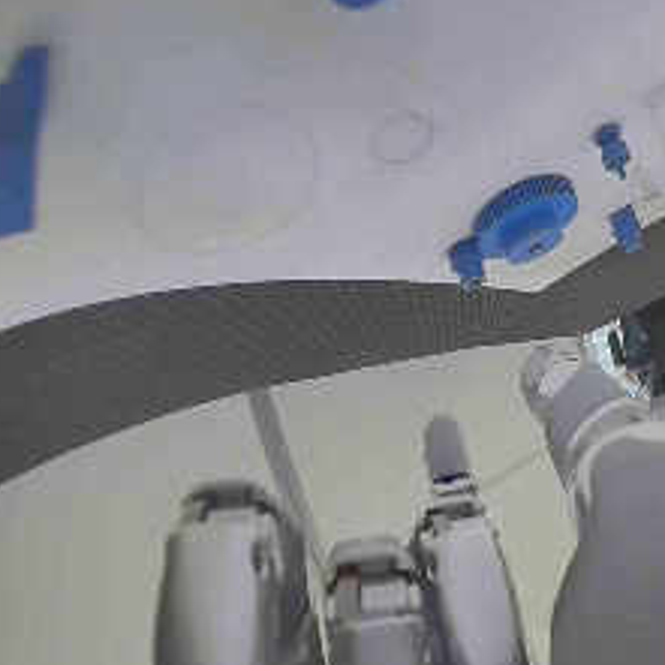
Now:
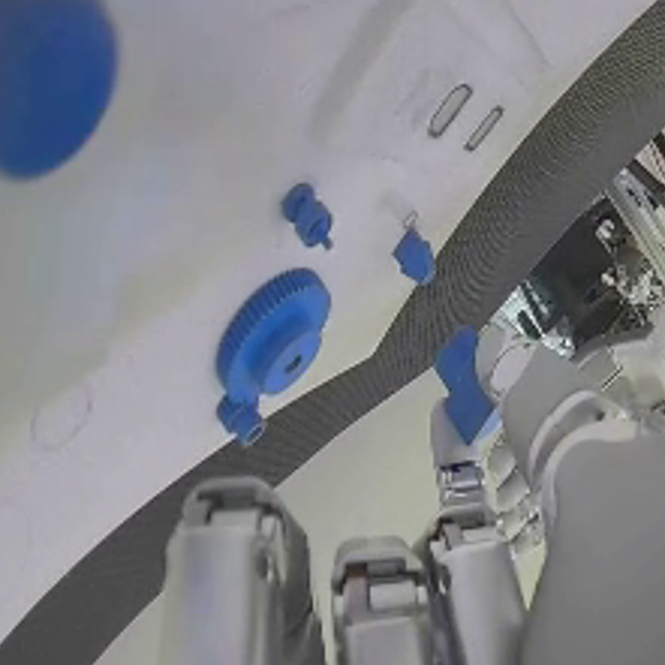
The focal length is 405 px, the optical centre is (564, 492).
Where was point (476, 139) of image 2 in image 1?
out of view
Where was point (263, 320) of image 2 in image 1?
[535, 200]
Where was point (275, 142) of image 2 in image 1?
[632, 85]
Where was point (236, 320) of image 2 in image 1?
[518, 185]
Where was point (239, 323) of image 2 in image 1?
[518, 189]
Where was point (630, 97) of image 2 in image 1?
out of view
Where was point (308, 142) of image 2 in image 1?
[639, 101]
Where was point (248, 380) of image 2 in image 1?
[497, 240]
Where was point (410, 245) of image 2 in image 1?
[626, 216]
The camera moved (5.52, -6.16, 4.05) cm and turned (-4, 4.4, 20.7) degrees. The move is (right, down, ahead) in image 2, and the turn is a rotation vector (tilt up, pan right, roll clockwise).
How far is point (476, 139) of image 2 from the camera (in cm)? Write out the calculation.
Same point in image 1: out of view, so can't triangulate
Depth by eye ≈ 17.9 cm
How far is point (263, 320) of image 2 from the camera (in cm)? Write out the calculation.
Same point in image 1: (535, 200)
Lens distortion: too large to triangulate
Depth by eye ≈ 13.8 cm
